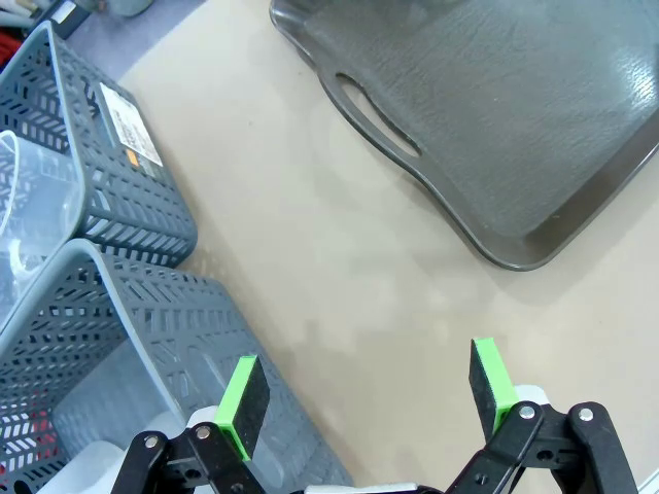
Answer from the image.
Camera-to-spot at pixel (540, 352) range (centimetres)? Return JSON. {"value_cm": 21.7}
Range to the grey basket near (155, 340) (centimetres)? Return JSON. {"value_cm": 15.0}
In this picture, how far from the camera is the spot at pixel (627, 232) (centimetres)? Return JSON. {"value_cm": 20.7}
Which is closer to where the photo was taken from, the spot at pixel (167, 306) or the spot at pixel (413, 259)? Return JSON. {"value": "spot at pixel (167, 306)"}
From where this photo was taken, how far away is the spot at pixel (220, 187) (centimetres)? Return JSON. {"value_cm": 28.2}
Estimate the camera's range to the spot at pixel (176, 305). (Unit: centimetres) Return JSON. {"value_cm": 18.7}
